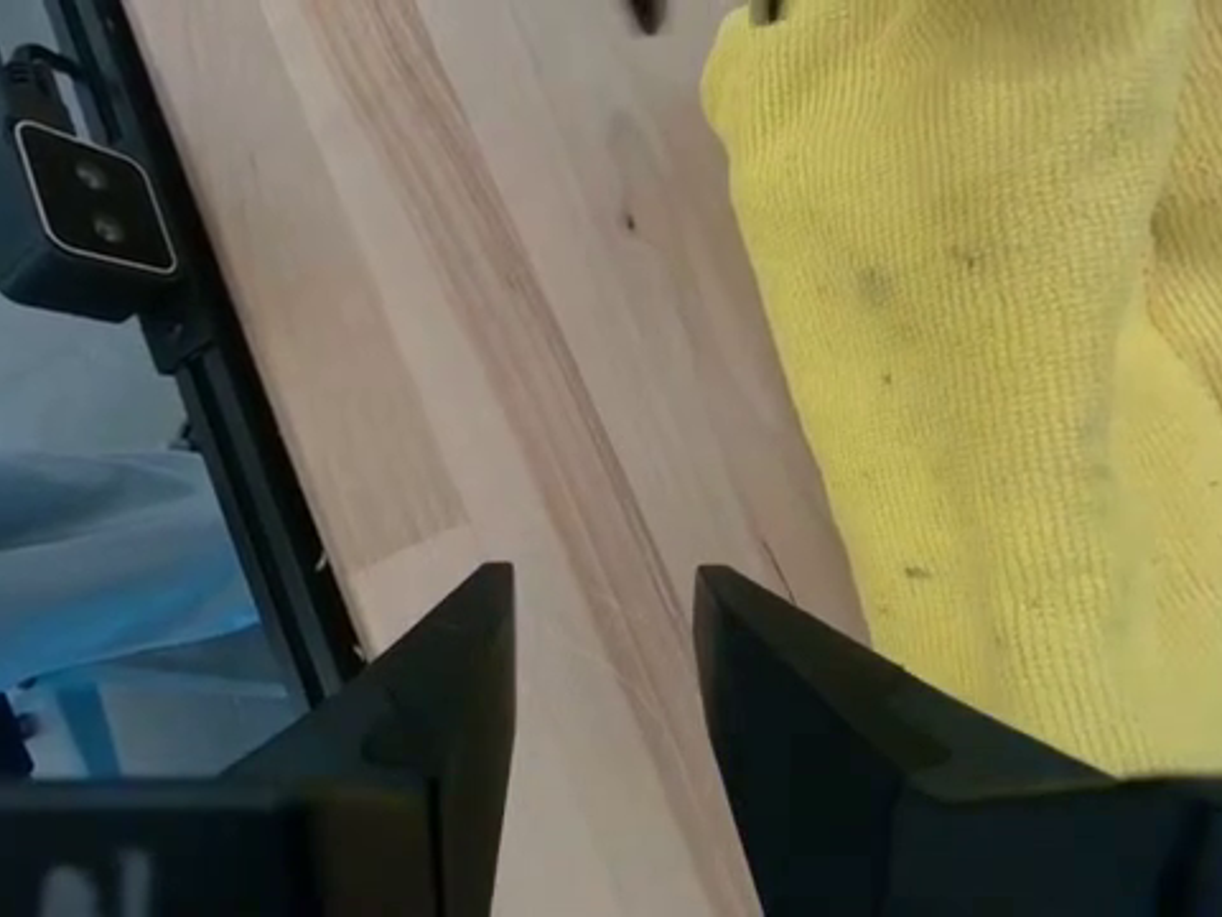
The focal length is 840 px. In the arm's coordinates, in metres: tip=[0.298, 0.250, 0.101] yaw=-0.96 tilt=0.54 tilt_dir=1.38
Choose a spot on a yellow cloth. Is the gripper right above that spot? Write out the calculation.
Yellow cloth: at (1045, 177)
Where the gripper would land: (758, 543)
Offset right in the image ≈ 0.056 m
Offset up in the image ≈ 0.066 m
Image right, in the arm's axes = (cos(yaw), sin(yaw)) = (cos(-0.96), sin(-0.96)) = (0.574, -0.819)
Image up, in the arm's axes = (-sin(yaw), cos(yaw)) = (0.819, 0.574)
Move = offset right × image right + offset up × image up = 0.056 × (0.574, -0.819) + 0.066 × (0.819, 0.574) = (0.086, -0.008) m
New position = tip + move = (0.298, 0.250) + (0.086, -0.008) = (0.384, 0.242) m
Distance to move = √(0.086² + (-0.008)²) = 0.086 m
Lined up (within 0.02 m)? 0.086 ≥ 0.02, so no
